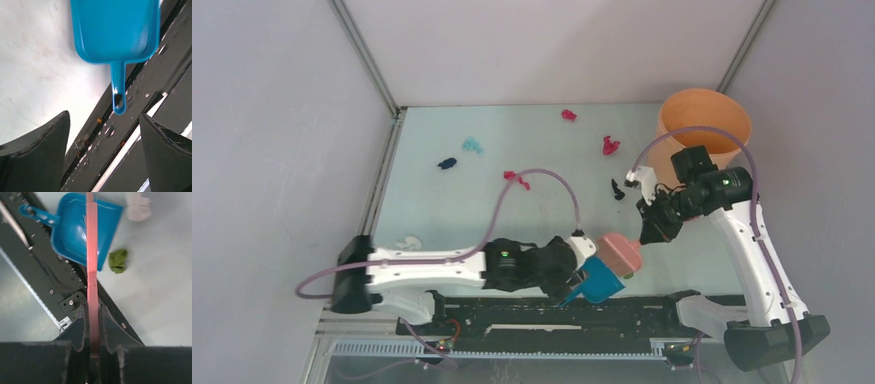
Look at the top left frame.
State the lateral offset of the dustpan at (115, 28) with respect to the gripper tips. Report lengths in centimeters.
Probably 1.6 centimeters to the right.

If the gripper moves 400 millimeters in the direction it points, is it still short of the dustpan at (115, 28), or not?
Nope.

